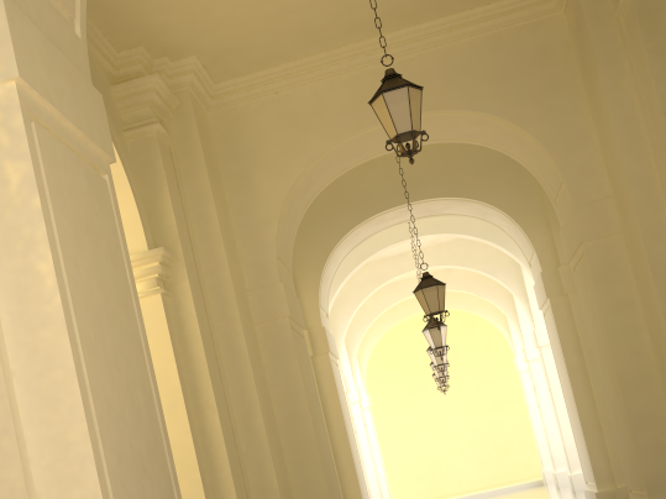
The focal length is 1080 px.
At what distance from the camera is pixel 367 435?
30146mm

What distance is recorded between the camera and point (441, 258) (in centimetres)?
2699

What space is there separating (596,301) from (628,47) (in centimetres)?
289

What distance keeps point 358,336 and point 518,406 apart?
10622mm

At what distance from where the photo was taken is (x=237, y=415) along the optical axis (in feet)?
39.9

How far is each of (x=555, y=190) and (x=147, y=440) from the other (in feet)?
30.9

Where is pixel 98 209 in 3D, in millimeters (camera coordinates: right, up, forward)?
(-1274, 217, 5876)

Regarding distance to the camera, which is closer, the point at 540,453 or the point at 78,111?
the point at 78,111

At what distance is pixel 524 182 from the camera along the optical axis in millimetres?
17917

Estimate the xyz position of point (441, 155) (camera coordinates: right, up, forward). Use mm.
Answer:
(1744, 1495, 18136)

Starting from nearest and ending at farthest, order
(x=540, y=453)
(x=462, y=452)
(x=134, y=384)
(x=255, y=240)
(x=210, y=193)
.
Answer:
1. (x=134, y=384)
2. (x=210, y=193)
3. (x=255, y=240)
4. (x=540, y=453)
5. (x=462, y=452)

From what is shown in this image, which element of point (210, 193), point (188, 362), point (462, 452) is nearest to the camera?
point (188, 362)

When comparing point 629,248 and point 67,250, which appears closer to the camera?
point 67,250

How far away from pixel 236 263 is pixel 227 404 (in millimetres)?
1951

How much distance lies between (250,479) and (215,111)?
4746 millimetres

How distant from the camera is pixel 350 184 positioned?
18218 mm

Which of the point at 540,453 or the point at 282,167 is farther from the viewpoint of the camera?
the point at 540,453

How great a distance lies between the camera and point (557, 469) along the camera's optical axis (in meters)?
29.4

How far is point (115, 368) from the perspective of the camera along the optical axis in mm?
5377

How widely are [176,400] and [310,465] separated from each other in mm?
2510

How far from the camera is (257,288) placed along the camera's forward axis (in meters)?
13.4

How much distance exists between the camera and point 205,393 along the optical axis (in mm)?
11473

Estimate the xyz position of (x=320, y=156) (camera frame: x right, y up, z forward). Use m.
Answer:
(-0.17, 1.14, 13.78)
